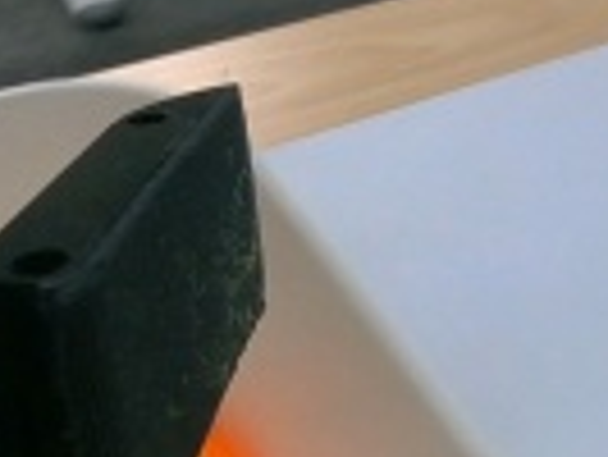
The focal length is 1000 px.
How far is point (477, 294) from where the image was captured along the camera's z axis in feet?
1.195

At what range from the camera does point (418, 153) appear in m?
0.420

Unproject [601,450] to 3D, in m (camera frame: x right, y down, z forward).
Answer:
(0.097, 0.074, 0.315)

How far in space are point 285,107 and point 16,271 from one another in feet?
1.303

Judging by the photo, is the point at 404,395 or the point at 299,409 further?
the point at 299,409

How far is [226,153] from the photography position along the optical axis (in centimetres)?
10.5

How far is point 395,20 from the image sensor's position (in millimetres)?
523

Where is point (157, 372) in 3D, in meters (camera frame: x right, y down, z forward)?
(-0.012, 0.012, 0.090)

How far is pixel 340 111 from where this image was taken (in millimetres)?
472

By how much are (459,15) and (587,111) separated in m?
0.116

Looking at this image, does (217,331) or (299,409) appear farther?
(299,409)

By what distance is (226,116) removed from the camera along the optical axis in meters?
0.105

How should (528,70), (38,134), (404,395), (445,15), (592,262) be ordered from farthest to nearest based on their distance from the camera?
1. (445,15)
2. (528,70)
3. (592,262)
4. (38,134)
5. (404,395)

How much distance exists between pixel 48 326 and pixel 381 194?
329mm

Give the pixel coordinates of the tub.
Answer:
(468, 445)

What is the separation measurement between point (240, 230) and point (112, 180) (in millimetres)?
20

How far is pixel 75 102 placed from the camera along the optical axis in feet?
0.739

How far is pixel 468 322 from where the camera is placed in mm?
355
